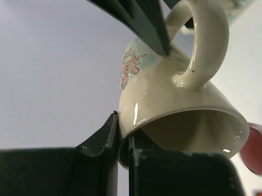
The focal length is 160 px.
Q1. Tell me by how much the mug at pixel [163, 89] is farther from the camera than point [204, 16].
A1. 2.3 cm

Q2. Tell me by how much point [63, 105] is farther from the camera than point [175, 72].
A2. 53.7 cm

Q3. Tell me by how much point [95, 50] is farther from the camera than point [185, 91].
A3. 58.5 cm

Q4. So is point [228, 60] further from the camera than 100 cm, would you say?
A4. No

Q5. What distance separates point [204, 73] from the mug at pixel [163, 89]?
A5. 2.5 cm

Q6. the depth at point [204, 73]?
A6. 8.9 cm

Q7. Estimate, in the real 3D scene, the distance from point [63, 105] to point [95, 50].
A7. 26.5 cm

